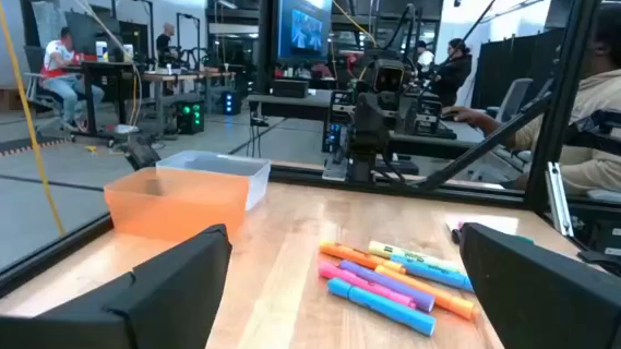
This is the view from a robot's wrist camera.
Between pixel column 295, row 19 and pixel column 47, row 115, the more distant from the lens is pixel column 47, row 115.
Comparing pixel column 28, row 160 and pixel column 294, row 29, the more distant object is pixel column 28, row 160.
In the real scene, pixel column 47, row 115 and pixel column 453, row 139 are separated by 5.175 m, point to point.
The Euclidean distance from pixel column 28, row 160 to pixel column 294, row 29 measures 3.521 m.
